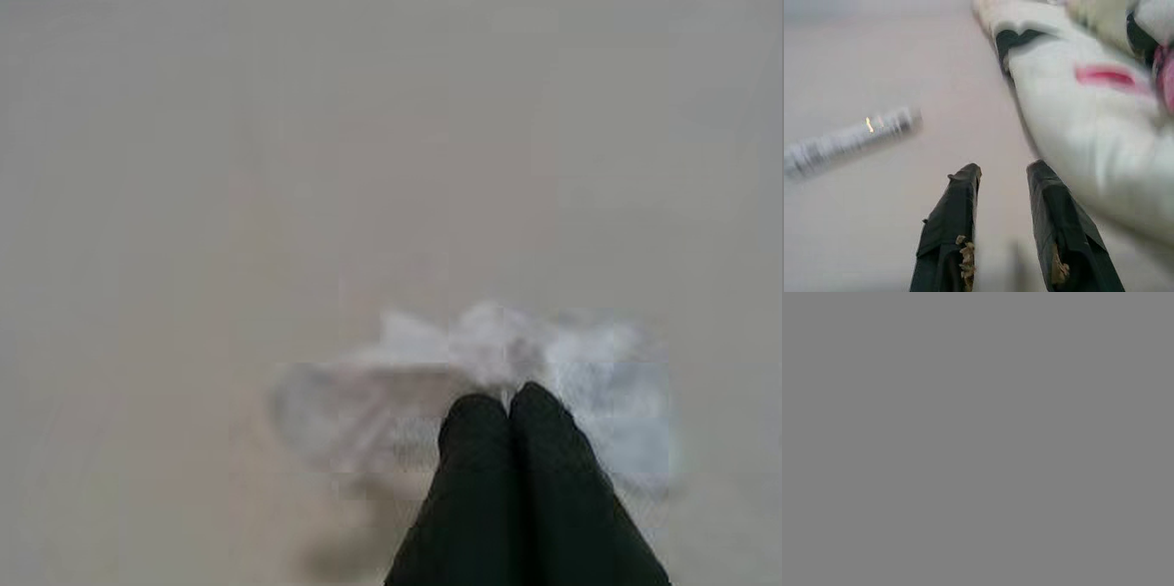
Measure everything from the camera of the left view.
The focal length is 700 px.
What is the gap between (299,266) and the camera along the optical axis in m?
0.23

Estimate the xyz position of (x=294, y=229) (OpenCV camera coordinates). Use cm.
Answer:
(-3.2, -2.1, 24.3)

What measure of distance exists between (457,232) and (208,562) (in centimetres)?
12.5

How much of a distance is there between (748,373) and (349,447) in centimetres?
11.8

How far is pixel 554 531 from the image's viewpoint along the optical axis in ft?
0.21

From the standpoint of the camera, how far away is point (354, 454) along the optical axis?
12.4cm

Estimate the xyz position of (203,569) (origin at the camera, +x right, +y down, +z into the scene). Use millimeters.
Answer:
(-42, 62, 158)

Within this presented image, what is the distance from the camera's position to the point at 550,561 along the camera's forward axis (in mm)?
63

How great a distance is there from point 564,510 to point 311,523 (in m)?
0.11

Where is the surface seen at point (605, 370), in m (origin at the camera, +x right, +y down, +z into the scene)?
(0.037, 0.013, 0.118)

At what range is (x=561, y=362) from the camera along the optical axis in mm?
115

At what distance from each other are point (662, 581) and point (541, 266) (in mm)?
158

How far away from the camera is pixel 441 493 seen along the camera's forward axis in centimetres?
7.3

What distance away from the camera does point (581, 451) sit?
0.08m

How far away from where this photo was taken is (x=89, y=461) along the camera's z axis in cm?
18.4

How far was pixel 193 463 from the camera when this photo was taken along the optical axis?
0.588ft
